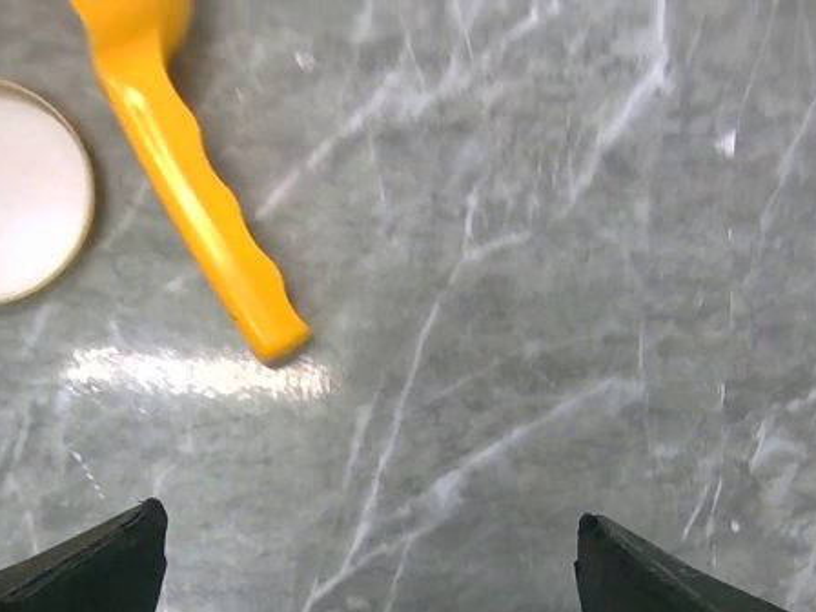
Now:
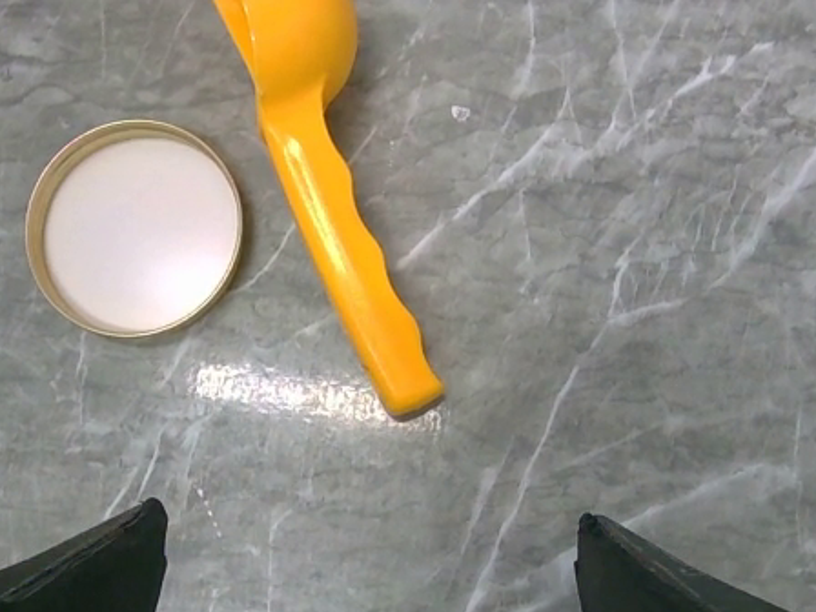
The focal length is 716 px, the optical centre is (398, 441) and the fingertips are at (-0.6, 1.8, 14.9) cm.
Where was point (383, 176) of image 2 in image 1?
[233, 128]
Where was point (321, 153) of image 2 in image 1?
[166, 105]
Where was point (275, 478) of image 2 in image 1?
[154, 435]
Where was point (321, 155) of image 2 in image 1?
[166, 106]
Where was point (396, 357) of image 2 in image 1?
[262, 306]
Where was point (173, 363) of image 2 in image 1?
[35, 329]
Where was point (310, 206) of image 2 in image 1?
[159, 159]
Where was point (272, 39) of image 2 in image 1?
out of view
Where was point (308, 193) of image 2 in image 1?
[156, 146]
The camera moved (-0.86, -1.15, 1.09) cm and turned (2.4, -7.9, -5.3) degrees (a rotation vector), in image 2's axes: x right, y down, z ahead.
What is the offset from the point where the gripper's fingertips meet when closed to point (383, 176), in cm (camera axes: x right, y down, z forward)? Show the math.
In image 1: (233, 128)
Lens distortion: small
Corrected for the turn = (233, 128) rotated by (-2.4, 7.9, 5.3) degrees = (363, 160)
Parallax in x = 363 - 383 = -20 px
Pixels from centre = 363 - 398 = -35 px
Depth = (focal length * move right - pixels from centre * move ahead) / parallax = (716 * (-0.86) - (-35) * 1.09) / (-20) = (-615.76 - (-38.15)) / (-20) = -577.61 / (-20) = 28.9 cm
Right of the camera = (x - centre x) * depth / focal length = (383 - 398) * 28.9 / 716 = -0.6 cm
Down from the camera = (y - centre y) * depth / focal length = (176 - 441) * 28.9 / 716 = -10.7 cm
Offset = (right, down, depth) - fingertips = (-0.6, -10.7, 28.9) - (-0.6, 1.8, 14.9) = (0.0, -12.5, 14.0) cm
If I closed now, would that point be between the fingertips? no
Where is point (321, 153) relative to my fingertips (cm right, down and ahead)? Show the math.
In image 1: (166, 105)
Lens distortion: small, but the parallax is too slight for a reliable depth
Estimated depth ≈ 24.6 cm
Right of the camera = (x - centre x) * depth / focal length = (321 - 398) * 24.6 / 716 = -2.6 cm
Down from the camera = (y - centre y) * depth / focal length = (153 - 441) * 24.6 / 716 = -9.9 cm
Offset = (right, down, depth) - fingertips = (-2.6, -9.9, 24.6) - (-0.6, 1.8, 14.9) = (-2.0, -11.7, 9.7) cm
If I closed now, would that point be between the fingertips? no
